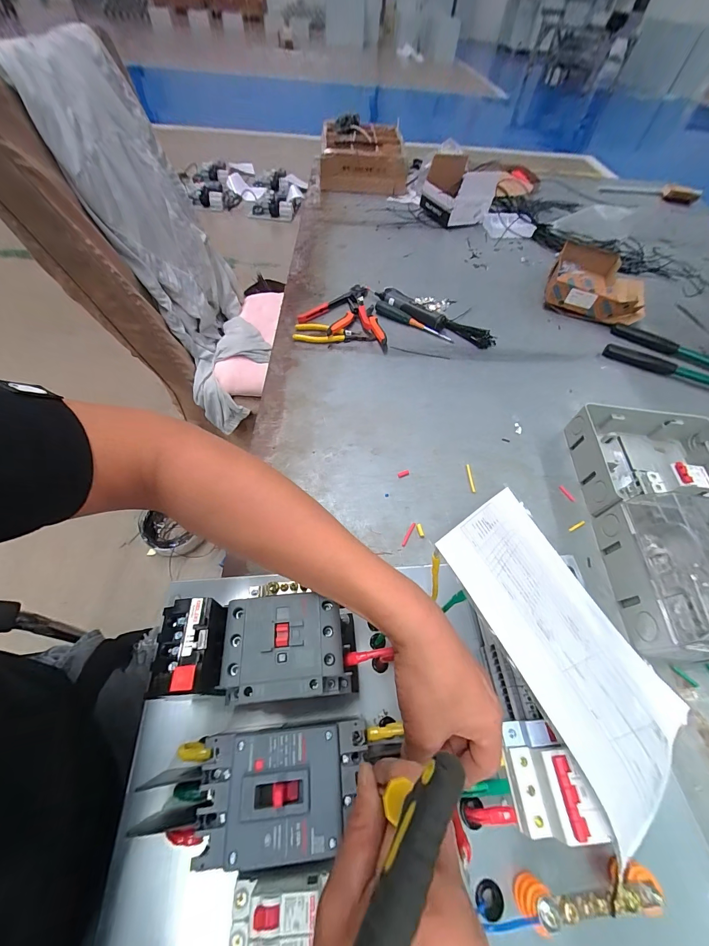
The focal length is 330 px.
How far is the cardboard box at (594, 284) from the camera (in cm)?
81.9
